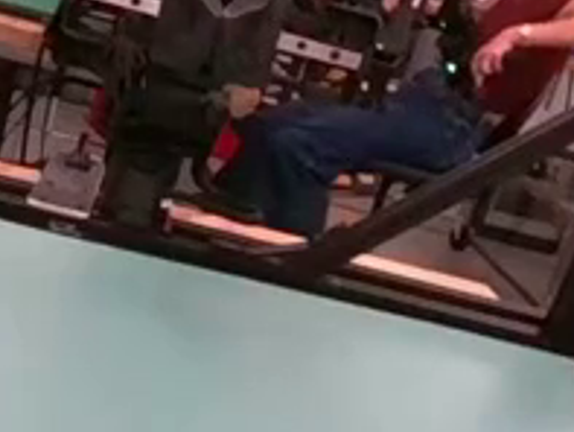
Check whether the distance from the camera to point (182, 39) exceeds 28 cm.
Yes
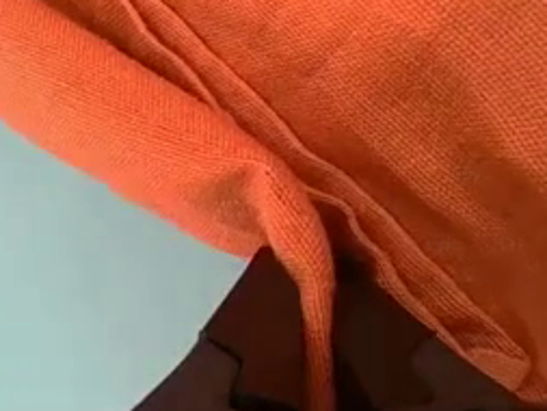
Check whether the distance from the camera to point (180, 176) exceeds 30 cm.
No
